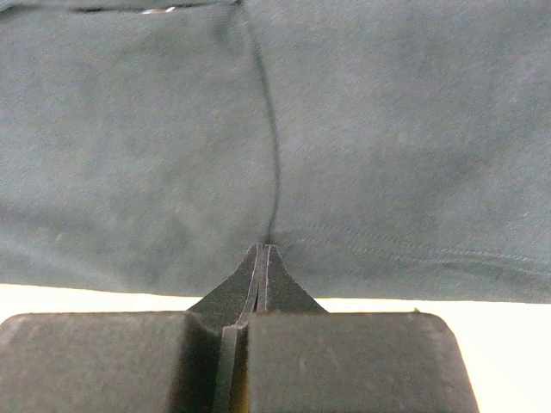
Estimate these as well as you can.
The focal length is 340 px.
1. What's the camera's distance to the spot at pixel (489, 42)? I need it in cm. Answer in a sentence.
The depth is 12.1 centimetres.
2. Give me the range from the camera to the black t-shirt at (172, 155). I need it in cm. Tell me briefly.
Close to 14.5 centimetres.
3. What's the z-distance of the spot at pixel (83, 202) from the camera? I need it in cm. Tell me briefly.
Estimated at 15.6 centimetres.
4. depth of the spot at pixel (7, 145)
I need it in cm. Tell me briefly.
Looks like 14.8 centimetres.
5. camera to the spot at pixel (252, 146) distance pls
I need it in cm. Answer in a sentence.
It's about 14.2 centimetres away.
